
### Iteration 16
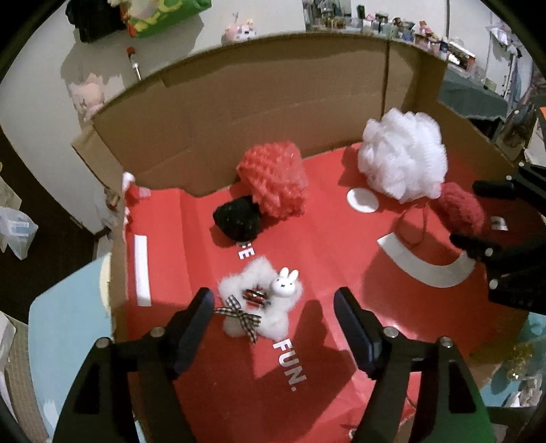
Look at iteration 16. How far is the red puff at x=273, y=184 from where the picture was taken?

14.4 cm.


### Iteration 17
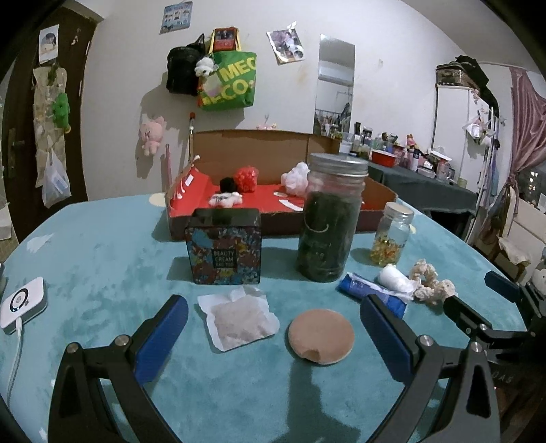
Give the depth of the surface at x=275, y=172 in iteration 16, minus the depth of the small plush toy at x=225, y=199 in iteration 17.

-22.2 cm.

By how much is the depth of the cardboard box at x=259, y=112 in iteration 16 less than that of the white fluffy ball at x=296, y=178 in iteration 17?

27.2 cm.

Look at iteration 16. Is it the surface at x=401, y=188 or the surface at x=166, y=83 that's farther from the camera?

The surface at x=401, y=188.

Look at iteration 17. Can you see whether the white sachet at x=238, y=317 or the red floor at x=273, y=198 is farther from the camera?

The red floor.

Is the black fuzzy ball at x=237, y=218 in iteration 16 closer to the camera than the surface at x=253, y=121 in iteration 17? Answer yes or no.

Yes.

